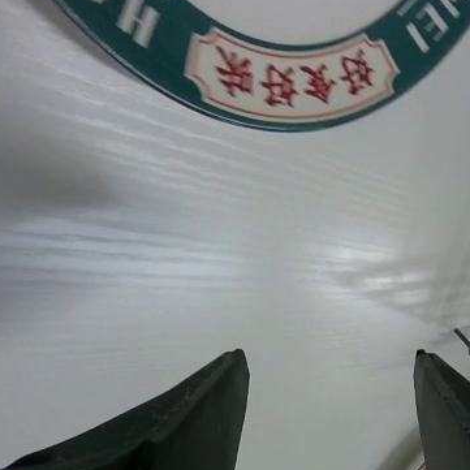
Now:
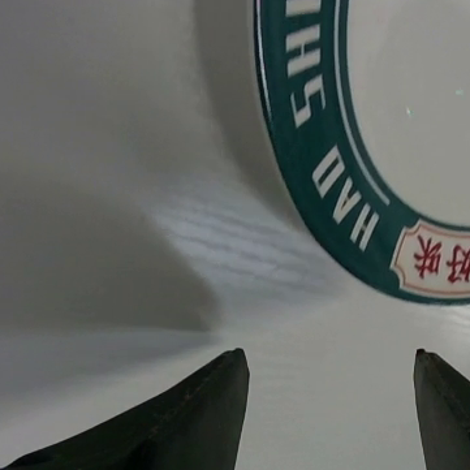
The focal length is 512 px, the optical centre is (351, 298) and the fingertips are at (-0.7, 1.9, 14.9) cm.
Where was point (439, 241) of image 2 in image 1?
[246, 57]
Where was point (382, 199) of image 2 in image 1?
out of view
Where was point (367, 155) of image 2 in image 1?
out of view
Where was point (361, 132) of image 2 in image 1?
out of view
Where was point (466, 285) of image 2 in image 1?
[291, 110]
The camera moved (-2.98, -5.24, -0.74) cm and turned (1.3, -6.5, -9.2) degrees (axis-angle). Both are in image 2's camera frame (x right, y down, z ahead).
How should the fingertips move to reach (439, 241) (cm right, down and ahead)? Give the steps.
Same point in image 1: (246, 57)
Lens distortion: small
Without the rotation = (246, 57) rotated by (-1.3, 6.5, 9.2) degrees = (344, 65)
Parallax in y = 65 - 241 = -176 px
Pixels from centre = 65 - 298 = -233 px
Depth = (focal length × move down - pixels from centre × move ahead) / parallax = (512 × (-5.24) - (-233) × (-0.74)) / (-176) = (-2682.88 - 172.42) / (-176) = -2855.3 / (-176) = 16.2 cm
Right of the camera = (x - centre x) × depth / focal length = (439 - 351) × 16.2 / 512 = 2.8 cm
Down from the camera = (y - centre y) × depth / focal length = (241 - 298) × 16.2 / 512 = -1.8 cm
From the fingertips = (right, down, depth) - fingertips = (2.8, -1.8, 16.2) - (-0.7, 1.9, 14.9) = (3.5, -3.7, 1.3) cm
Between the fingers? no
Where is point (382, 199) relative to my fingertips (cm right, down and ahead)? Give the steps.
Same point in image 1: out of view, so can't triangulate
Depth ≈ 14.0 cm
Right of the camera = (x - centre x) × depth / focal length = (382 - 351) × 14.0 / 512 = 0.8 cm
Down from the camera = (y - centre y) × depth / focal length = (199 - 298) × 14.0 / 512 = -2.7 cm
From the fingertips = (right, down, depth) - fingertips = (0.8, -2.7, 14.0) - (-0.7, 1.9, 14.9) = (1.5, -4.6, -0.9) cm
Between the fingers? no
